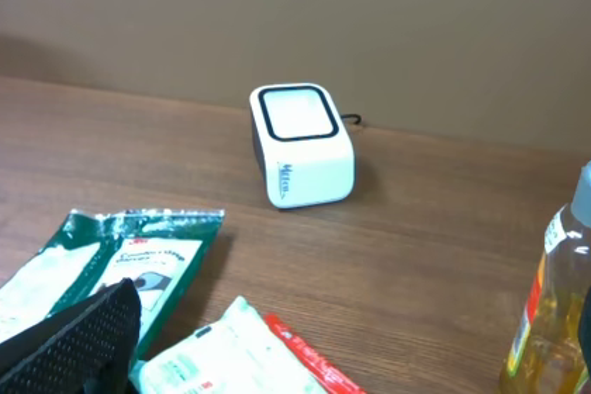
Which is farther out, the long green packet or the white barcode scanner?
white barcode scanner
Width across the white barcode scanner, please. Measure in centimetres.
9.1
